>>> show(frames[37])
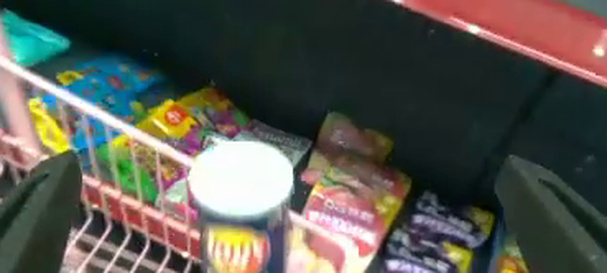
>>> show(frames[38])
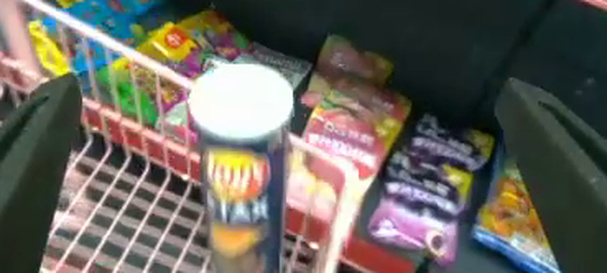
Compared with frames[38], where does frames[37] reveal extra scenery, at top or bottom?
top
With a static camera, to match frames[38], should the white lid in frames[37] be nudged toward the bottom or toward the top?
toward the top
